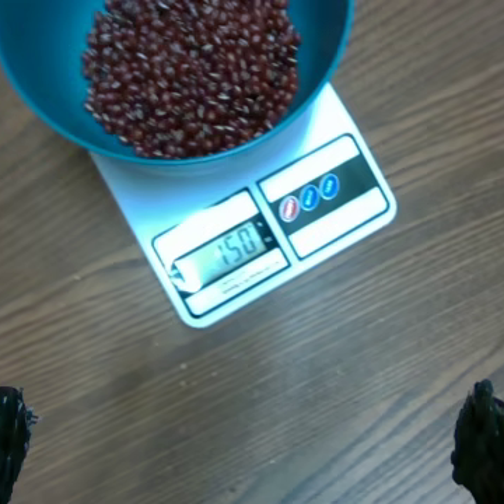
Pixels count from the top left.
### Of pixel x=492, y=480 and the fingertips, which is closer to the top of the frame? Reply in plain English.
The fingertips are closer to the top edge than pixel x=492, y=480.

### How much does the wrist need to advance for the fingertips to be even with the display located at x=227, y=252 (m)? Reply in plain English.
The fingertips would draw level with the display located at x=227, y=252 after a forward move of 0.178 m.

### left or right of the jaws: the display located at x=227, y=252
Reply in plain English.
To line up with the display located at x=227, y=252, the gripper must shift left.

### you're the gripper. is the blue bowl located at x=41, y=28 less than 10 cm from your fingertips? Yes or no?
No.

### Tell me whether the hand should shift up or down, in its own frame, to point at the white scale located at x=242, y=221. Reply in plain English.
In gripper coordinates, the vertical direction toward the white scale located at x=242, y=221 is down.

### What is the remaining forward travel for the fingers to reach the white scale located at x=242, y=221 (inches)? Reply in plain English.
Only counting the approach direction, the white scale located at x=242, y=221 is forward of the fingertip plane by 7.4 in.

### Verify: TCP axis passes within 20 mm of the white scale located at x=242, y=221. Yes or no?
No.

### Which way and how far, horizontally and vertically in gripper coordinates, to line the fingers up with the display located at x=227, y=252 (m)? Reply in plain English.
To center the display located at x=227, y=252 on the tool axis, the gripper moves 0.013 m to the left and 0.049 m down.

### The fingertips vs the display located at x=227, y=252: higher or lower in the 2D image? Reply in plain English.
The fingertips are lower in the 2D image.

